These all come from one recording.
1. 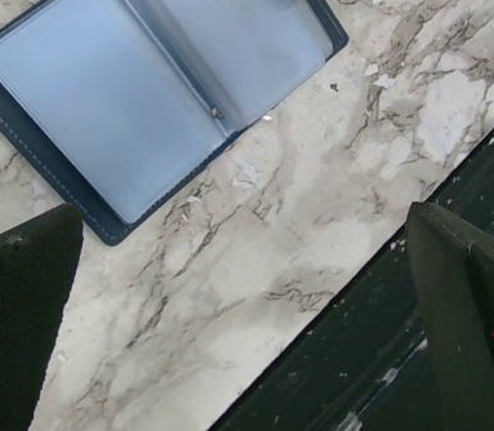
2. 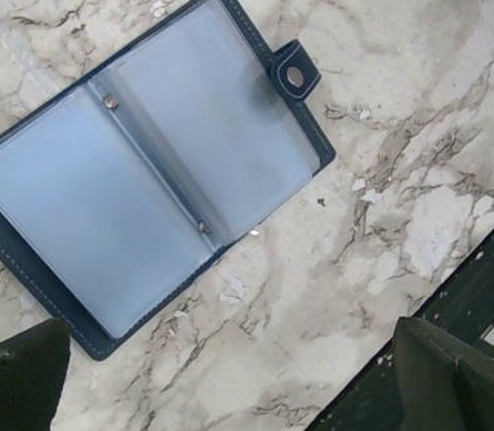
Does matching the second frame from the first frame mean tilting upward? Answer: yes
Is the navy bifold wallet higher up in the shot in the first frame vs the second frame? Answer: yes
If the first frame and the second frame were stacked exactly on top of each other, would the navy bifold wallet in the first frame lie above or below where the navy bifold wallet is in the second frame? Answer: above
